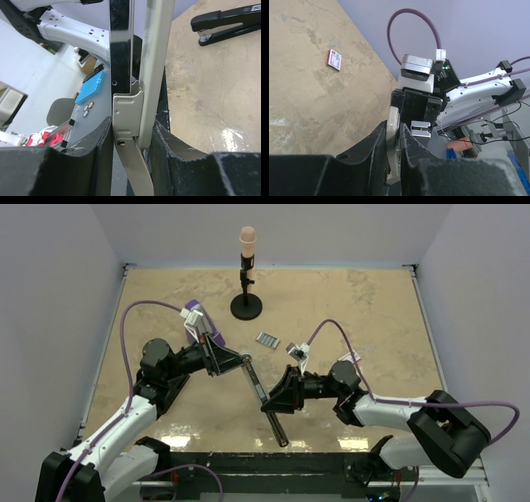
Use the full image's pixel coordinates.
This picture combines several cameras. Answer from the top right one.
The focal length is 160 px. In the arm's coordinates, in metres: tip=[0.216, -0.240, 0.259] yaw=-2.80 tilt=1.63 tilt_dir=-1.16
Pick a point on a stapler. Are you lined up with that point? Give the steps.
Stapler: at (392, 136)
Spot straight below the gripper: (282, 187)
Error right in the image ≈ -0.009 m, after correcting for the viewing angle (in raw pixels, the point is right of the landing spot)
Error up in the image ≈ -0.020 m, after correcting for the viewing angle (in raw pixels, the point is above the landing spot)
Image right, in the arm's axes = (cos(yaw), sin(yaw)) = (cos(-2.80), sin(-2.80)) = (-0.942, -0.335)
Image up, in the arm's axes = (-sin(yaw), cos(yaw)) = (0.335, -0.942)
Move = error right × image right + error up × image up = -0.009 × (-0.942, -0.335) + (-0.020) × (0.335, -0.942) = (0.002, 0.022) m
Goal = tip + move = (0.216, -0.240) + (0.002, 0.022) = (0.218, -0.218) m
Length of the move = √(0.002² + 0.022²) = 0.022 m
Lined up (within 0.02 m)? 0.022 ≥ 0.02, so no
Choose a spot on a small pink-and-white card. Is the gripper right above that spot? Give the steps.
Small pink-and-white card: at (334, 59)
Spot straight below the gripper: (282, 187)
Error right in the image ≈ -0.035 m, after correcting for the viewing angle (in raw pixels, the point is right of the landing spot)
Error up in the image ≈ 0.344 m
Image right, in the arm's axes = (cos(yaw), sin(yaw)) = (cos(-2.80), sin(-2.80)) = (-0.942, -0.335)
Image up, in the arm's axes = (-sin(yaw), cos(yaw)) = (0.335, -0.942)
Move = error right × image right + error up × image up = -0.035 × (-0.942, -0.335) + 0.344 × (0.335, -0.942) = (0.148, -0.312) m
Goal = tip + move = (0.216, -0.240) + (0.148, -0.312) = (0.364, -0.552) m
Length of the move = √(0.148² + (-0.312)²) = 0.345 m
Lined up (within 0.02 m)? 0.345 ≥ 0.02, so no
